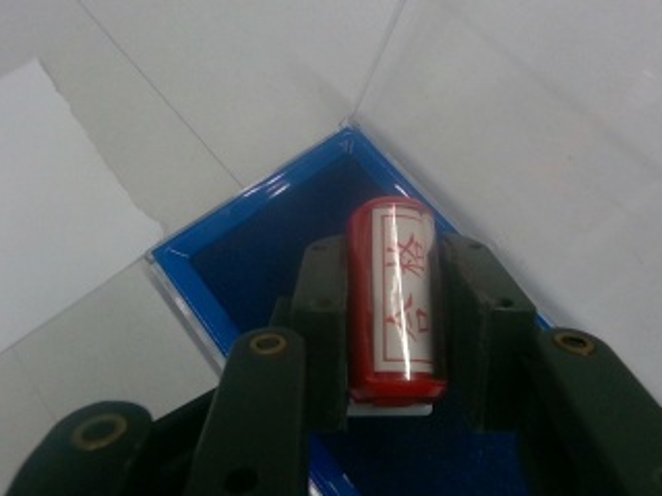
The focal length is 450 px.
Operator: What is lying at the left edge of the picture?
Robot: It looks like a piece of white paper with a rough edge.
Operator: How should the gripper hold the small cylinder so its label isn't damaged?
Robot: Grip it gently by its sides with just enough force to stop it slipping, and avoid scraping the label.
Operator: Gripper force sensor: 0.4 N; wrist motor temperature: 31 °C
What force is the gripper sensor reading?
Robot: The gripper force sensor reads 0.4 N.
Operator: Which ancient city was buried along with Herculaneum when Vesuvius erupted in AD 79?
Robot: Pompeii
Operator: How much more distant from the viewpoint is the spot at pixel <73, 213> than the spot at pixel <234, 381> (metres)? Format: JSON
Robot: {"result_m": 0.106}
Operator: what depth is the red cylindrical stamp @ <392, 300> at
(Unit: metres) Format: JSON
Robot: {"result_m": 0.087}
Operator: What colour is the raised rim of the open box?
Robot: The rim of the box is bright blue.
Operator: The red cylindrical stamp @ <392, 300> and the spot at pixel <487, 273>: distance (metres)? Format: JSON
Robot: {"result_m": 0.019}
